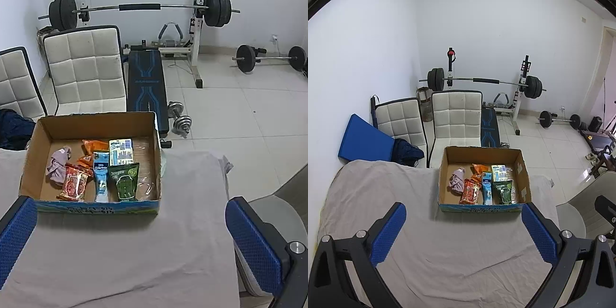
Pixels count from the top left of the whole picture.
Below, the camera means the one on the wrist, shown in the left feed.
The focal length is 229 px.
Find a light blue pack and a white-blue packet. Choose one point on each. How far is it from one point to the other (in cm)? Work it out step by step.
Light blue pack: at (102, 175), depth: about 58.1 cm
White-blue packet: at (121, 147), depth: about 60.4 cm
Gap in the image plane: about 8.6 cm
Depth gap = 60.4 - 58.1 = 2.3 cm
Total distance = sqrt(gap in the image plane^2 + depth gap^2) = sqrt(8.6^2 + 2.3^2) = 8.9 cm
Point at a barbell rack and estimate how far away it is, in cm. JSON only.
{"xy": [140, 8], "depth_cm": 162.4}
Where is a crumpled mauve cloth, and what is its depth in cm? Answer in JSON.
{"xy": [58, 164], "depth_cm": 58.7}
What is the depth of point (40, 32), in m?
1.854
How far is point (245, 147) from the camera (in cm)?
149.3
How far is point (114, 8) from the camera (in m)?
1.660
